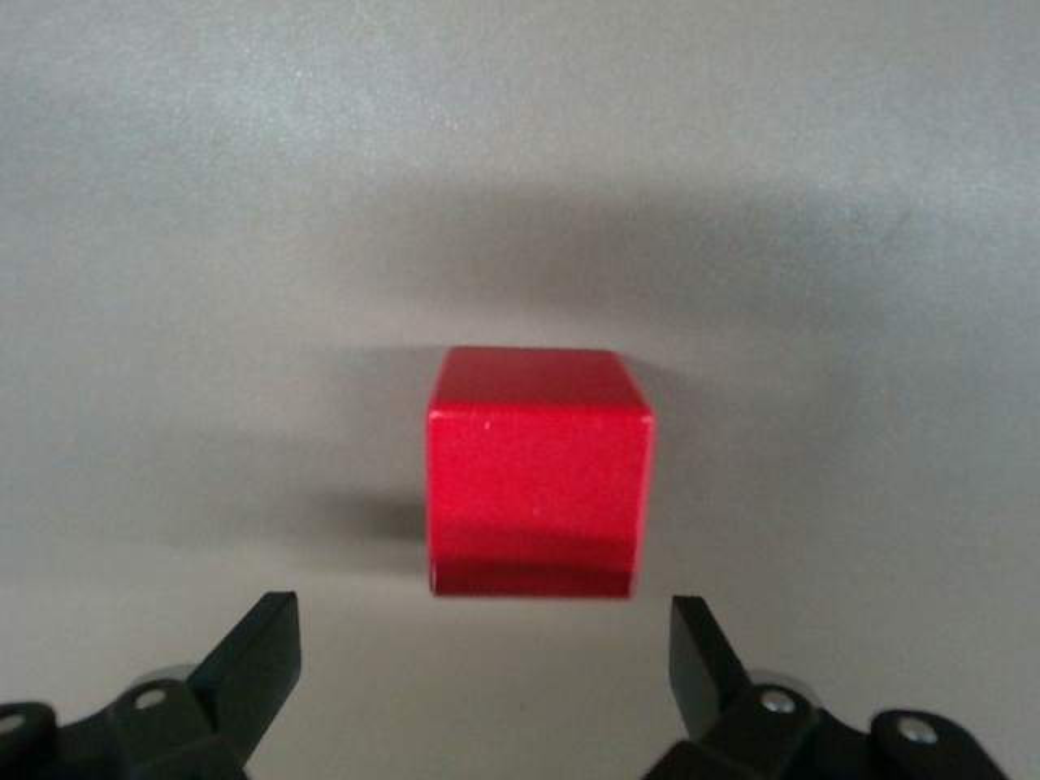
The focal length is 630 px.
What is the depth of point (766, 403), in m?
0.186
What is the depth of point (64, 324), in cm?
17.6
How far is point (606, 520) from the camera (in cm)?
14.1
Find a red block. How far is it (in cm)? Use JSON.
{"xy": [540, 434], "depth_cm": 13.5}
